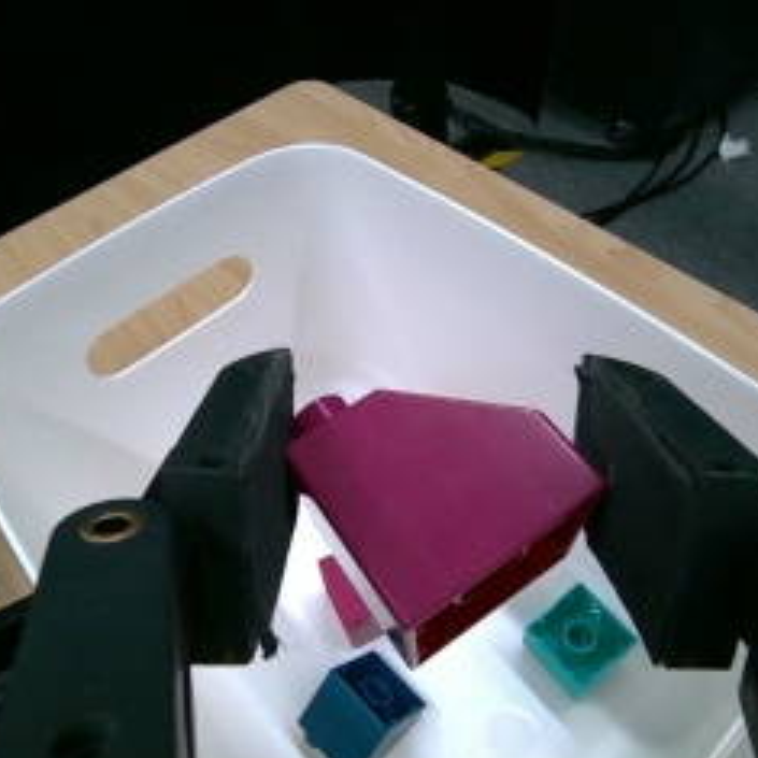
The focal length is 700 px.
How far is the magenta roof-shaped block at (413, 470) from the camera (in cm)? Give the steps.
True span ≈ 3.5 cm
Opposite edges: (360, 398), (508, 598)
Span in the image = √((508 - 360)² + (598 - 398)²) = 249 px
Distance = focal length · true span / span in the image = 700 · 3.5 / 249 = 9.8 cm
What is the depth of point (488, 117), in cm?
169.0
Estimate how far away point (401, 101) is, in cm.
146.1
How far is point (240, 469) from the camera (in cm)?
7.5
